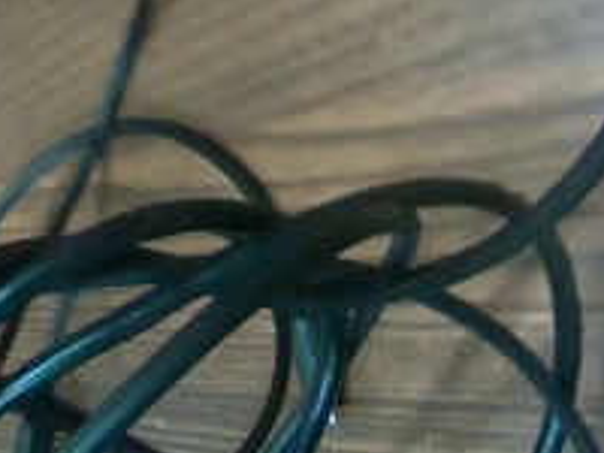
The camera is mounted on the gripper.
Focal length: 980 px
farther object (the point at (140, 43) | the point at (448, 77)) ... the point at (140, 43)
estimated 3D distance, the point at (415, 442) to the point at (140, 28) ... 140 millimeters
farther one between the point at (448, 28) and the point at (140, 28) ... the point at (140, 28)
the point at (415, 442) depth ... 249 millimeters
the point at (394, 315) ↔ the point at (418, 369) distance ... 14 millimeters
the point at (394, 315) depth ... 248 millimeters
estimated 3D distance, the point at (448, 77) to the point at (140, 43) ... 100 millimeters
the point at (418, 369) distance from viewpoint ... 246 millimeters
